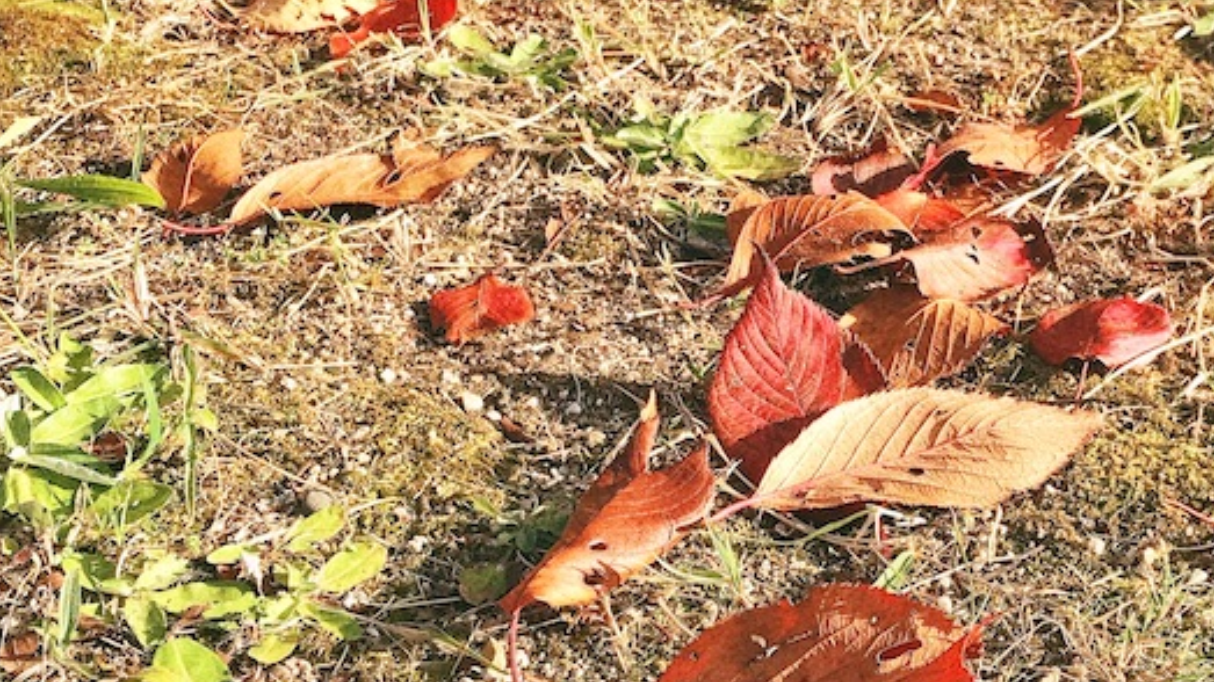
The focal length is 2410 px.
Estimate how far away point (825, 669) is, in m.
0.508
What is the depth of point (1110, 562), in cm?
58.3
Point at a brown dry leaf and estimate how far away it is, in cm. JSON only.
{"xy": [922, 453], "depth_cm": 59.1}
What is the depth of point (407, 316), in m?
0.668
